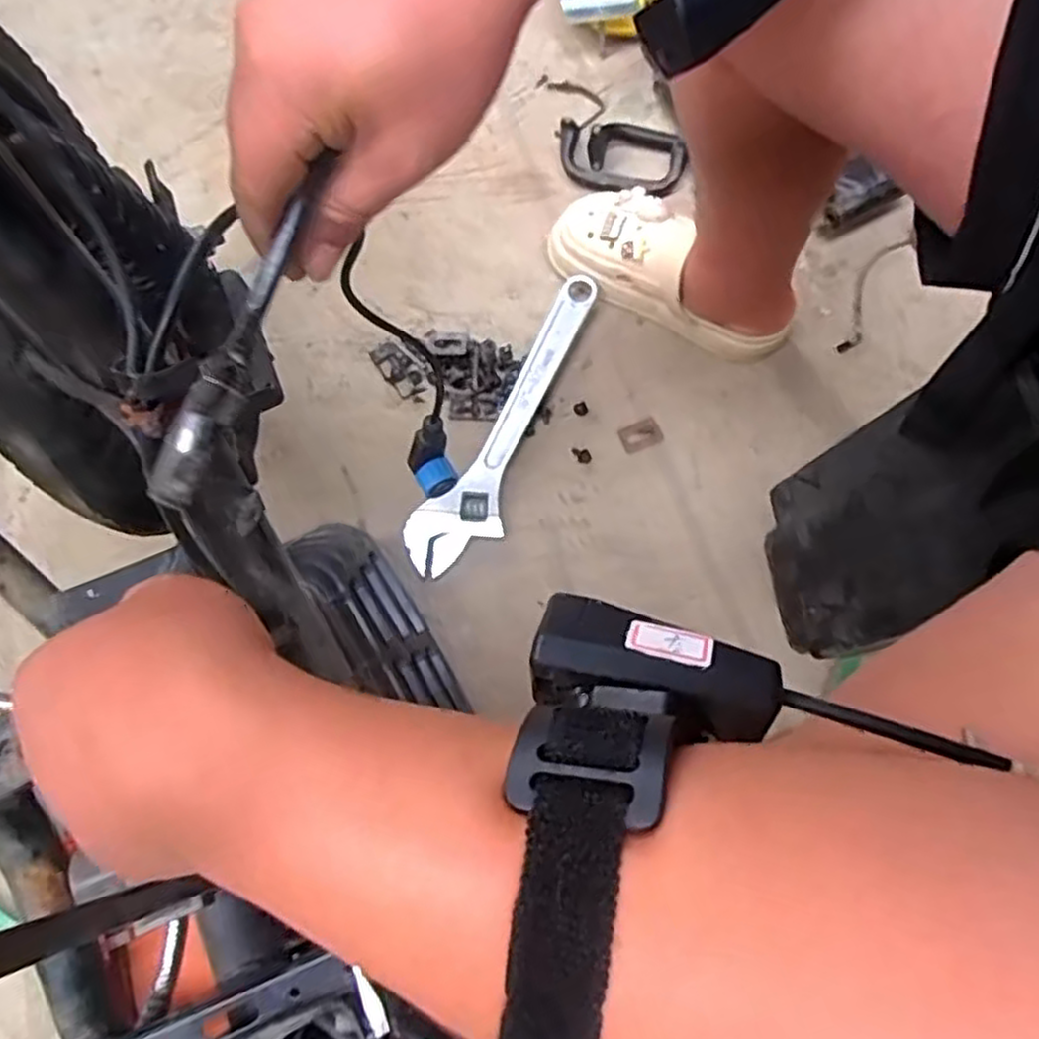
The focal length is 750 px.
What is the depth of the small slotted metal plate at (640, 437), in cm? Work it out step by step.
Edge pixels: (621, 444), (659, 427)
Real size across the view: about 4.3 cm
Size in the image = sqrt((659 - 621)^2 + (444 - 427)^2) = 42 px
Depth = focal length * real size / size in the image = 750 * 4.3 / 42 = 76.8 cm
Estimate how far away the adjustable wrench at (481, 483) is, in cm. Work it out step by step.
Edge pixels: (597, 287), (412, 566)
Real size across the view: about 34.5 cm
Size in the image = sqrt((597 - 412)^2 + (566 - 287)^2) = 335 px
Depth = focal length * real size / size in the image = 750 * 34.5 / 335 = 77.2 cm
